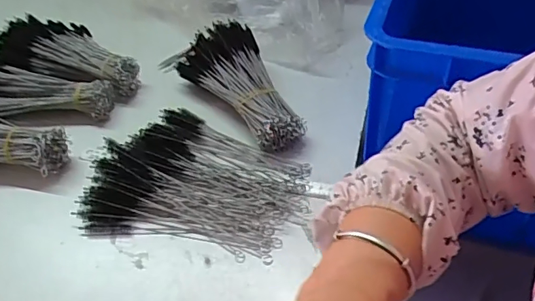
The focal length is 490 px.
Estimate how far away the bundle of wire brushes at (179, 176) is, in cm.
53.0
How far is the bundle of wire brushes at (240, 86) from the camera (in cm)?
61.6
